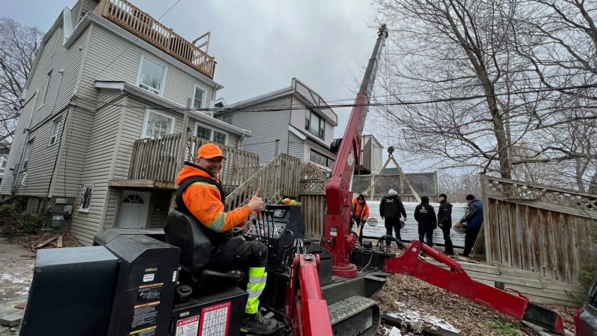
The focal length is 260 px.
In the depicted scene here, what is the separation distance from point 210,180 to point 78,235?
389 inches

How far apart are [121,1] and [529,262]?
16240mm

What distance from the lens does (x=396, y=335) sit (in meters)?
3.54

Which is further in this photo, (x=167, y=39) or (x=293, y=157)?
(x=167, y=39)

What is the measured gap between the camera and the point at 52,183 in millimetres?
9367

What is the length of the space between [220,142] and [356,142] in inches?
338

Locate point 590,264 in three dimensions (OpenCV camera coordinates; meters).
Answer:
(5.32, 1.76, 4.69)

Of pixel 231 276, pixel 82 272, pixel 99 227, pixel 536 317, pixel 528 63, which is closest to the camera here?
pixel 82 272

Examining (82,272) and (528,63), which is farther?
(528,63)

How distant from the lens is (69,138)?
32.6ft

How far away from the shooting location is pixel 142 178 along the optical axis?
8352mm

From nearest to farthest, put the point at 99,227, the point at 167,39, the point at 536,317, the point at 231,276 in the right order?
1. the point at 231,276
2. the point at 536,317
3. the point at 99,227
4. the point at 167,39

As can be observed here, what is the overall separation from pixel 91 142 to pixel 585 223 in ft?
48.6

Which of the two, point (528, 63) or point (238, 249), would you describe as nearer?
point (238, 249)

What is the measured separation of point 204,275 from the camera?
2.07 meters

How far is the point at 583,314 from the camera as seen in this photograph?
218 centimetres

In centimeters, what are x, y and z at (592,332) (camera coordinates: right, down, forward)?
(229, 128, 200)

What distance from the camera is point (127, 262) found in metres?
1.59

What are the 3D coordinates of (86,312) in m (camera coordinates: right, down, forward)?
(-1.23, 0.84, 1.49)

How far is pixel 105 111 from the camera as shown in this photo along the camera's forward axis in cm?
980

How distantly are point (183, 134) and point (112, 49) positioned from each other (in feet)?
22.6

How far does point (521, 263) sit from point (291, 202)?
5.48 metres

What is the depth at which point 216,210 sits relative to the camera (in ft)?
7.03
